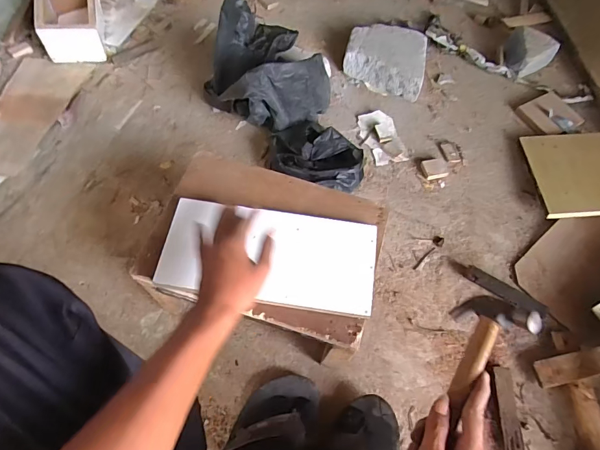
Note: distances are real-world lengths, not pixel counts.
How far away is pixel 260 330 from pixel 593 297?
2.070 feet

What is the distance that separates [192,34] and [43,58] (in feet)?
1.203

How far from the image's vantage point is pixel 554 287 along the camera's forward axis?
761mm

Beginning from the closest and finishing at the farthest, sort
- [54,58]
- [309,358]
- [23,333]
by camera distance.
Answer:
[23,333] → [309,358] → [54,58]

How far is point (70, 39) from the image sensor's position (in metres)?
0.928

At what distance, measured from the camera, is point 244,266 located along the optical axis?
0.444 meters

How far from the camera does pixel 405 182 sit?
0.880 meters

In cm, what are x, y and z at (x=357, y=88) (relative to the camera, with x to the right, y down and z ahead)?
(14.8, -35.1, 100.8)

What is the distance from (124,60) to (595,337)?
46.81 inches

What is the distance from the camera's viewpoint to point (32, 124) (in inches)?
34.36

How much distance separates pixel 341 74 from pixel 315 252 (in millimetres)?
644

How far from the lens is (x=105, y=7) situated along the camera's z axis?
1.057 meters

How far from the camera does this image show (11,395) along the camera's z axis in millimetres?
328

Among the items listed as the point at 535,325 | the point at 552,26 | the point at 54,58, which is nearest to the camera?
the point at 535,325

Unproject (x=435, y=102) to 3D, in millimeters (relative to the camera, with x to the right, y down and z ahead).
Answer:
(346, -312, 993)

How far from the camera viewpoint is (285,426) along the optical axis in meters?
0.600

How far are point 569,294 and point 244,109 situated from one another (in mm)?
747

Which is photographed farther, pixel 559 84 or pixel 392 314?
pixel 559 84

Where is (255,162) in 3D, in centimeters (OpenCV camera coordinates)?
(-9.8, -14.0, 88.4)

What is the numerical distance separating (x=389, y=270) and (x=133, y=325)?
0.487m

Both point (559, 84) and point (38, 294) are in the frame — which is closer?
point (38, 294)

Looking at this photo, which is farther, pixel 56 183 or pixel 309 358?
pixel 56 183

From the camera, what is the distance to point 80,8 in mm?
968
